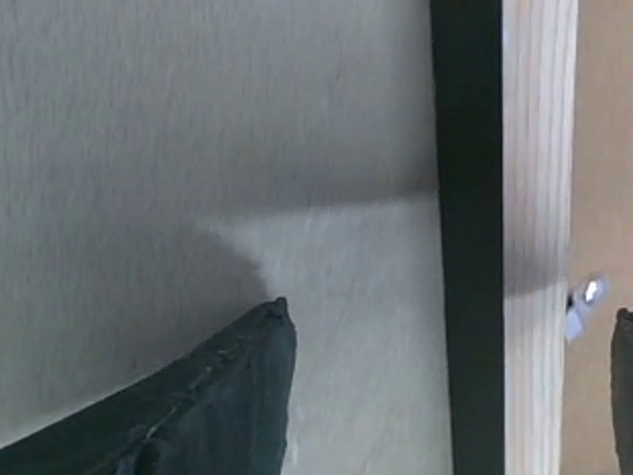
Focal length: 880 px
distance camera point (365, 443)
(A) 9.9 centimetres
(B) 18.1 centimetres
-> (B) 18.1 centimetres
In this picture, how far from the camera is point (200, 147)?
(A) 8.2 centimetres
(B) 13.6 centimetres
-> (B) 13.6 centimetres
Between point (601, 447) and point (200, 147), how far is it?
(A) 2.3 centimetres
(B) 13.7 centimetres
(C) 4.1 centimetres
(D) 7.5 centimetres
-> (B) 13.7 centimetres
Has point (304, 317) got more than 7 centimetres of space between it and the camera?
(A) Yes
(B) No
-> (A) Yes
